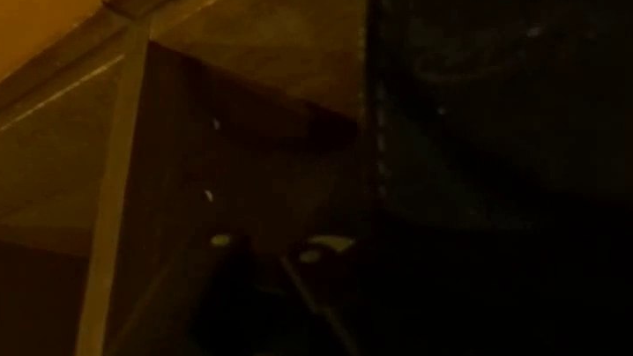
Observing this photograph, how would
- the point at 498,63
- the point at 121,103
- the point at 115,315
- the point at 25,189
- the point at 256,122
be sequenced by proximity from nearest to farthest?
1. the point at 498,63
2. the point at 115,315
3. the point at 121,103
4. the point at 256,122
5. the point at 25,189

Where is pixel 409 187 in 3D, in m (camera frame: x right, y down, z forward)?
(0.016, 0.002, 0.114)

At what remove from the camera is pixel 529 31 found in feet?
0.337

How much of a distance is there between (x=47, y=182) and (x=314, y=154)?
19.3 cm

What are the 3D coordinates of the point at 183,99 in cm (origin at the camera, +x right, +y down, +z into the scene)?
(-5.4, -3.2, 26.1)

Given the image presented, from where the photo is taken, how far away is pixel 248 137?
0.283 metres

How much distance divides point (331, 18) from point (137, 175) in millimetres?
92

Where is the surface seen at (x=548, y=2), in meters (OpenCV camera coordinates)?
(0.037, -0.028, 0.102)

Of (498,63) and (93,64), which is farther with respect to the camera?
(93,64)

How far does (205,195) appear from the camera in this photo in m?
0.260

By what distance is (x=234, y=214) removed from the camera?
26.9cm

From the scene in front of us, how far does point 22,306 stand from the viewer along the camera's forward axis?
542 millimetres

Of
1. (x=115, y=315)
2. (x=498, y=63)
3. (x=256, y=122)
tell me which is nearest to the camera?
(x=498, y=63)

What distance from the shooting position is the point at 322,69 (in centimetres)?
27.1

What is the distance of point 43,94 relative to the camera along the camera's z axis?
30.4 cm

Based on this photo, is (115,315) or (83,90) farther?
(83,90)

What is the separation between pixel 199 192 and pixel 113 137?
0.039 metres

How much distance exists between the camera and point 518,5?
0.337 feet

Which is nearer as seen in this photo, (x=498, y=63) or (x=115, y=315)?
(x=498, y=63)

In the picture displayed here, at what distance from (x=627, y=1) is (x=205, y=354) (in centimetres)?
8.4

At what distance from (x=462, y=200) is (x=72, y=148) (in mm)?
288

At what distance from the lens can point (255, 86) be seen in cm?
28.7
